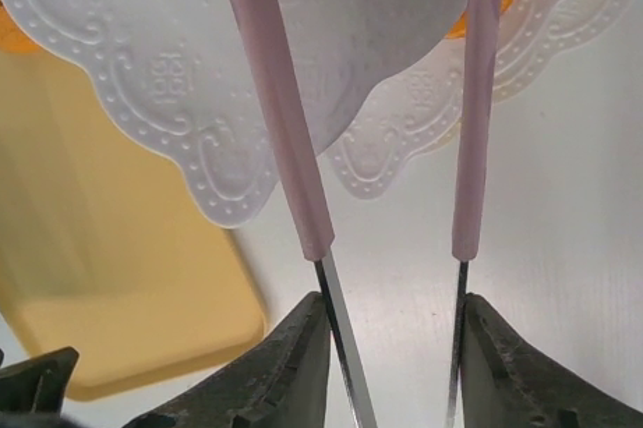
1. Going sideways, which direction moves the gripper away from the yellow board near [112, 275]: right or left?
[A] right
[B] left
[A] right
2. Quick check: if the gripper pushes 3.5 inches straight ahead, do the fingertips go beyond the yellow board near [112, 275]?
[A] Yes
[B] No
[B] No
